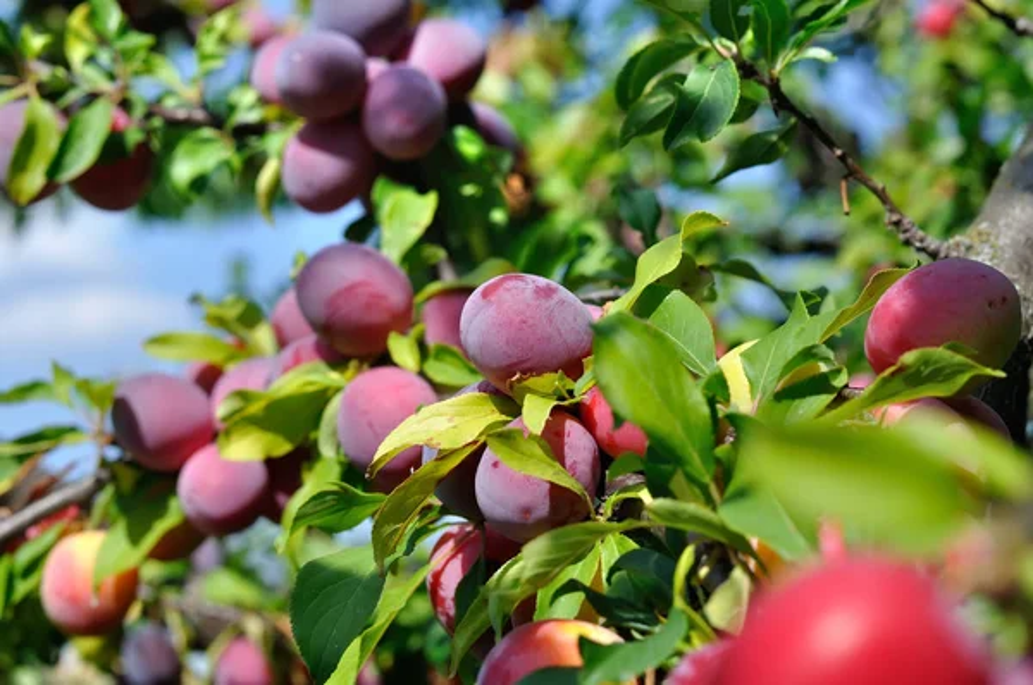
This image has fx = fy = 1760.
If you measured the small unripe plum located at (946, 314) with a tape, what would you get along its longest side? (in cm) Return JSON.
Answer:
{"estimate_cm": 4.3}
